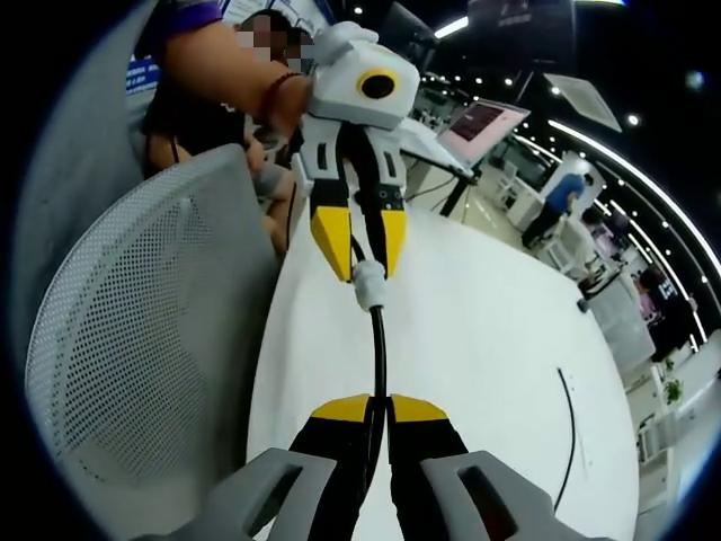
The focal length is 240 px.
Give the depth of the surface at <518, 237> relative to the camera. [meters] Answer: 3.289 m
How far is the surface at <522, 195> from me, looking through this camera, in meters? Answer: 3.310 m
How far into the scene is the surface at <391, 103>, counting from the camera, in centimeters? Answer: 13.5 cm
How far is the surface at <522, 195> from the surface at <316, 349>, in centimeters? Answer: 432.2 cm
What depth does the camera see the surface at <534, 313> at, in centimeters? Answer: 48.5 cm
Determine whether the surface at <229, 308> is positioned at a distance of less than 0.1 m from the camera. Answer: No
